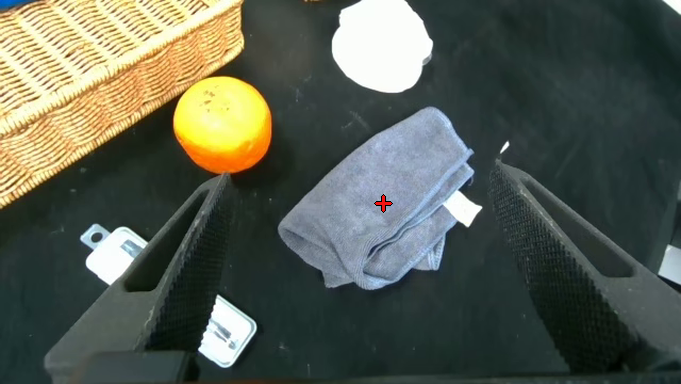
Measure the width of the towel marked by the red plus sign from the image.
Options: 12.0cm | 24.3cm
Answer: 12.0cm
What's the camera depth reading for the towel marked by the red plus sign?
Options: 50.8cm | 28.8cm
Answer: 28.8cm
